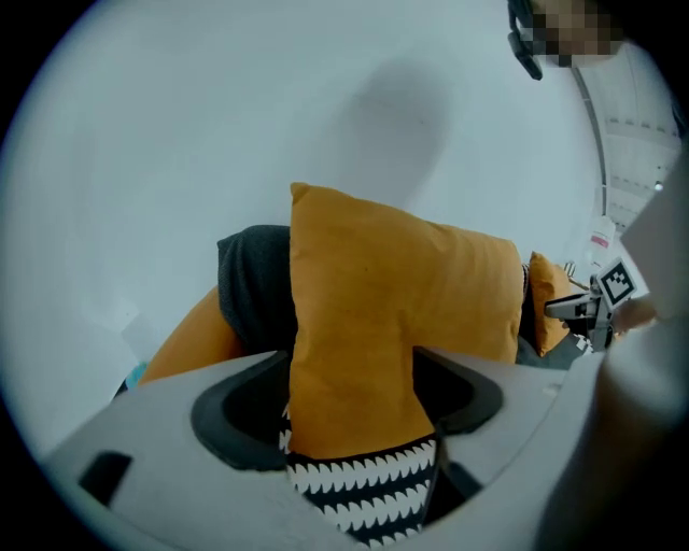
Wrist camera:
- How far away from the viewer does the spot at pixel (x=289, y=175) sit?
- 26 centimeters
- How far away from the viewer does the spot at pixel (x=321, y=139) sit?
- 25 centimeters
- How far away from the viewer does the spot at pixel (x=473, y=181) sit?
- 33 centimeters
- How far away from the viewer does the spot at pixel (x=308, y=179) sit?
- 27 centimeters
